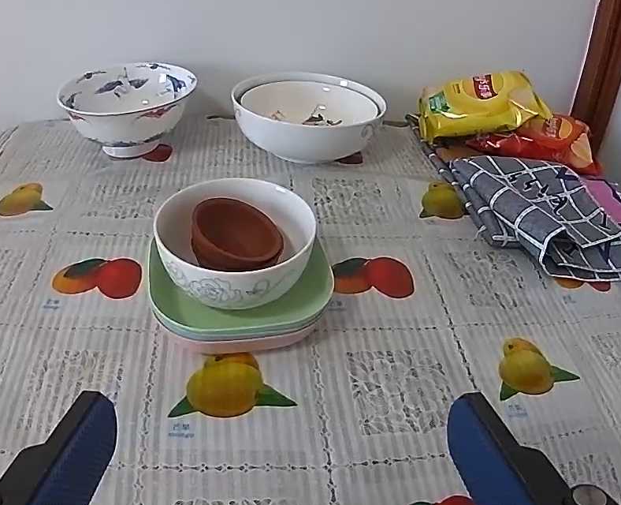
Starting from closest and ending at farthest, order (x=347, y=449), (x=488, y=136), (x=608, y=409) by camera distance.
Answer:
(x=347, y=449) < (x=608, y=409) < (x=488, y=136)

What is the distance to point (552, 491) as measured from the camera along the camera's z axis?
2.98 inches

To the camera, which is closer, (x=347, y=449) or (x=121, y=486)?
(x=121, y=486)

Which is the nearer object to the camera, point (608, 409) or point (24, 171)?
point (608, 409)

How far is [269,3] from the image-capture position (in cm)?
62.1

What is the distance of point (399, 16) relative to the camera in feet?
2.16

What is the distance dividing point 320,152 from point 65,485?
0.51 m

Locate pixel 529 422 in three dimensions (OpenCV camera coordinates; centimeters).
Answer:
(16.9, 12.7, 32.8)

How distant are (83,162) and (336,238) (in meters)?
0.33

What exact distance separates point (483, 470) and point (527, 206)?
0.42 meters

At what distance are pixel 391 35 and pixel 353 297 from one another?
453 mm

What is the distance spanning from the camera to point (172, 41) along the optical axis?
626mm

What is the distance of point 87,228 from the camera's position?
17.84 inches

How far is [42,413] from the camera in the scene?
29.2 cm

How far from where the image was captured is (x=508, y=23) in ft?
2.23

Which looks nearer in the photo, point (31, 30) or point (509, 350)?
point (509, 350)

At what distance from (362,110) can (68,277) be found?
42.9cm

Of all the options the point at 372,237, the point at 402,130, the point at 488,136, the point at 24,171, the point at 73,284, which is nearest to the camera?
the point at 73,284

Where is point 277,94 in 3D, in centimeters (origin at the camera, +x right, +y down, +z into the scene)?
(-4.4, -22.2, 65.5)

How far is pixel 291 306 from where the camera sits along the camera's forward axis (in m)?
0.35

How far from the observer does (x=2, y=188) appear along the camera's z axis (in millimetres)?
500

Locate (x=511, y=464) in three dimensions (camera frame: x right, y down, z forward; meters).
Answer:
(0.041, 0.042, 0.085)

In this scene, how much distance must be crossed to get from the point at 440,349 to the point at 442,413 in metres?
0.06
